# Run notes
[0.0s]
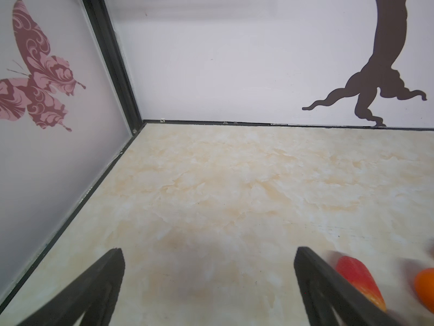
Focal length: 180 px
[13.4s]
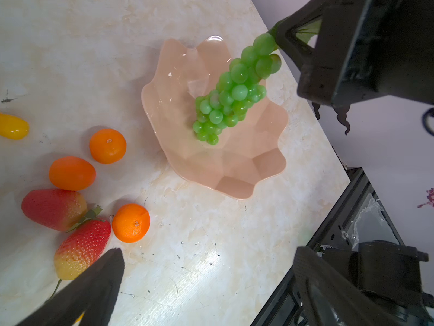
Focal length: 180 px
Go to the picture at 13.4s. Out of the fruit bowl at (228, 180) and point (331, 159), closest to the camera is the fruit bowl at (228, 180).
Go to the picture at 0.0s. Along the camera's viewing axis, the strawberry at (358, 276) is 19.4 cm out.
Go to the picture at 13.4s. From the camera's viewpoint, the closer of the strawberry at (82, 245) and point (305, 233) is the strawberry at (82, 245).
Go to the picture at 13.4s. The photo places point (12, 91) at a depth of 20.0 cm.
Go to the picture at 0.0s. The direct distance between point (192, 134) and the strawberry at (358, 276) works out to 36.0 cm.
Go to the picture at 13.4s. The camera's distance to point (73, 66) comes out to 23.9 cm.
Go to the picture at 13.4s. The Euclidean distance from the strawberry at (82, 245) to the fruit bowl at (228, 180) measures 19.3 cm.
